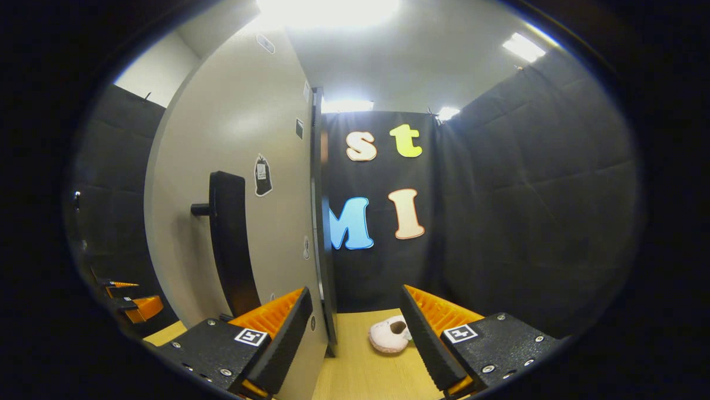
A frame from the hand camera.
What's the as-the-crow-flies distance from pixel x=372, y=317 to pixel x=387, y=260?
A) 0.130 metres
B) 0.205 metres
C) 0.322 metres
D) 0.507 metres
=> C
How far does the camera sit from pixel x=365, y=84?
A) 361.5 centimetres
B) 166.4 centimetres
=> B
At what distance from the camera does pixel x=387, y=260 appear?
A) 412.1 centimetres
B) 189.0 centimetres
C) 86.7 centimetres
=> C
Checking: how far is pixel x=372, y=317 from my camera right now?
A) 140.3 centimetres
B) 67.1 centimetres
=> B
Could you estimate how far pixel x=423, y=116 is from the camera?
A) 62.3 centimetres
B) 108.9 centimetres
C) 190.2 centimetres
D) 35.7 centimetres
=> B
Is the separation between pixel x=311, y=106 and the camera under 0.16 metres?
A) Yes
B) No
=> B
